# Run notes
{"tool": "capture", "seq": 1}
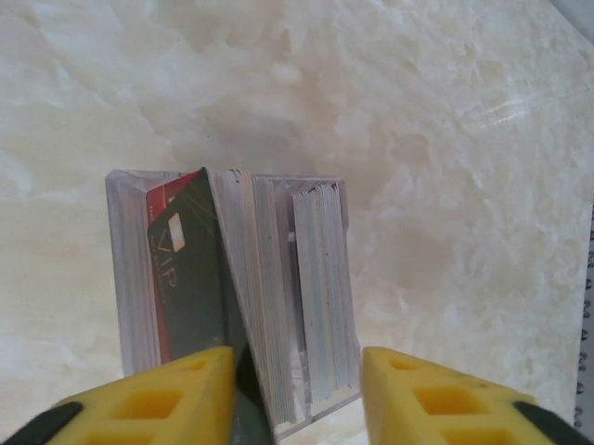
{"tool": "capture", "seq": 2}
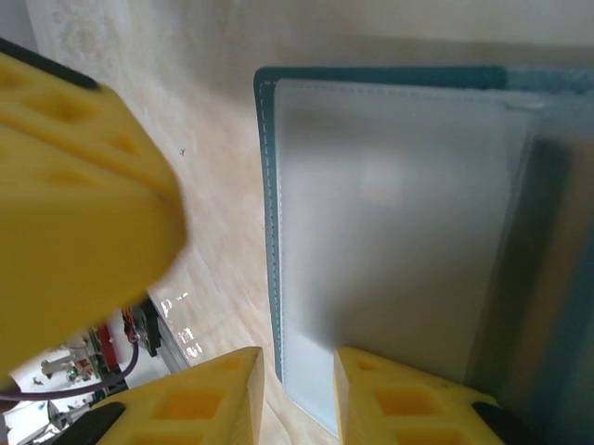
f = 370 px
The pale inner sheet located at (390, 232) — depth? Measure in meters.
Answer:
~0.073 m.
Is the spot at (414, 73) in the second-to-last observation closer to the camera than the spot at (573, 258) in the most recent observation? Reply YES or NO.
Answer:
NO.
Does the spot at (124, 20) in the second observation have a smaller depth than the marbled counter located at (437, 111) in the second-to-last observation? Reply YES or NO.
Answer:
YES.
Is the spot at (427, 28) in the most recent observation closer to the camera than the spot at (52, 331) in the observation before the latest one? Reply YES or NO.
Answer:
YES.
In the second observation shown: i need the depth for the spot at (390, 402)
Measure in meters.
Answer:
~0.071 m.
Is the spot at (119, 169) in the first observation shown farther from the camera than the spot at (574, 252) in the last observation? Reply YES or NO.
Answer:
YES.
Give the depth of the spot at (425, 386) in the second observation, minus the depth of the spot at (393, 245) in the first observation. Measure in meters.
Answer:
-0.174 m.
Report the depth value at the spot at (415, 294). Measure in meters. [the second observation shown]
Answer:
~0.073 m.
